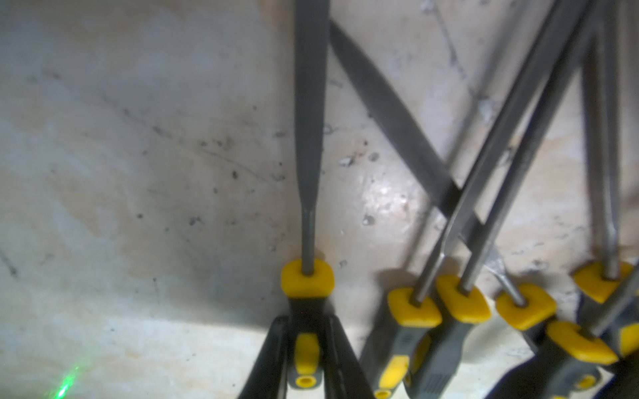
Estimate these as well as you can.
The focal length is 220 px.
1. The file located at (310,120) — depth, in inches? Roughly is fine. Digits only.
2
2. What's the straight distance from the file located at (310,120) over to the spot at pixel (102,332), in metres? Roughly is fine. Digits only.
0.11
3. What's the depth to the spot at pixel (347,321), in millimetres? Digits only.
93
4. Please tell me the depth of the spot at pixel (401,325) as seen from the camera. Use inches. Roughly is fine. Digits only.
3
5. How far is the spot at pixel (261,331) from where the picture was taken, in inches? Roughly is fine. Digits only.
4
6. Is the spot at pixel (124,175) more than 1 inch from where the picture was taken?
Yes.
